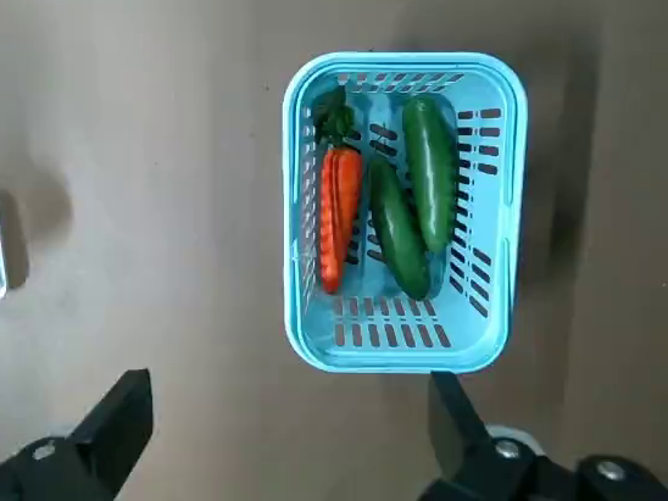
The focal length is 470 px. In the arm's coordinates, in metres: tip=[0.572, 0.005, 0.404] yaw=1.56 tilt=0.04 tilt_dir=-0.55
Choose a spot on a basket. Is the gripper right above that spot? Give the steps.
Basket: at (365, 329)
Spot straight below the gripper: (320, 209)
Error right in the image ≈ 0.046 m
Error up in the image ≈ -0.114 m
Image right, in the arm's axes = (cos(yaw), sin(yaw)) = (cos(1.56), sin(1.56)) = (0.011, 1.000)
Image up, in the arm's axes = (-sin(yaw), cos(yaw)) = (-1.000, 0.011)
Move = error right × image right + error up × image up = 0.046 × (0.011, 1.000) + (-0.114) × (-1.000, 0.011) = (0.115, 0.045) m
Goal = tip + move = (0.572, 0.005) + (0.115, 0.045) = (0.687, 0.050) m
Length of the move = √(0.115² + 0.045²) = 0.123 m
Lined up (within 0.02 m)? 0.123 ≥ 0.02, so no
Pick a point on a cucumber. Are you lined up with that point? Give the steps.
Cucumber: at (400, 241)
Spot straight below the gripper: (320, 209)
Error right in the image ≈ 0.083 m
Error up in the image ≈ -0.029 m
Image right, in the arm's axes = (cos(yaw), sin(yaw)) = (cos(1.56), sin(1.56)) = (0.011, 1.000)
Image up, in the arm's axes = (-sin(yaw), cos(yaw)) = (-1.000, 0.011)
Move = error right × image right + error up × image up = 0.083 × (0.011, 1.000) + (-0.029) × (-1.000, 0.011) = (0.030, 0.083) m
Goal = tip + move = (0.572, 0.005) + (0.030, 0.083) = (0.602, 0.088) m
Length of the move = √(0.030² + 0.083²) = 0.088 m
Lined up (within 0.02 m)? 0.088 ≥ 0.02, so no
